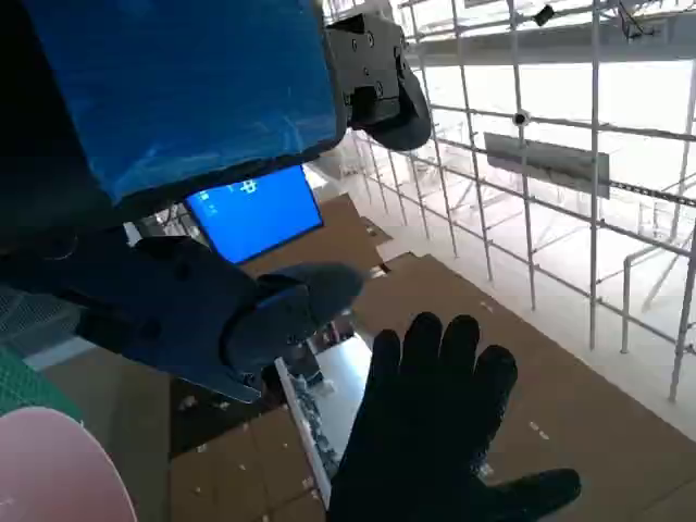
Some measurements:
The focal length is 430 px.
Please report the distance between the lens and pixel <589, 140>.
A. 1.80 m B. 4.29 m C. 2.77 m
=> C. 2.77 m
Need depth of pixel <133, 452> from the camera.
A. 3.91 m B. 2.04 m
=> B. 2.04 m
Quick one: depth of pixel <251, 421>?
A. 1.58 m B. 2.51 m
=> B. 2.51 m
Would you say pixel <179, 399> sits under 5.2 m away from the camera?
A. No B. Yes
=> B. Yes
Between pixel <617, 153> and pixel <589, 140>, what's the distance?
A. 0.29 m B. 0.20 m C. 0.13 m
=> B. 0.20 m
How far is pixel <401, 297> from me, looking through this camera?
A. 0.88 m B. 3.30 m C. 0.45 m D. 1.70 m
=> B. 3.30 m
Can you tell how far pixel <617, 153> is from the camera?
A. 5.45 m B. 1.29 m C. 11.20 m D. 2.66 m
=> D. 2.66 m
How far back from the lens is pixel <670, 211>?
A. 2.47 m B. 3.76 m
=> A. 2.47 m
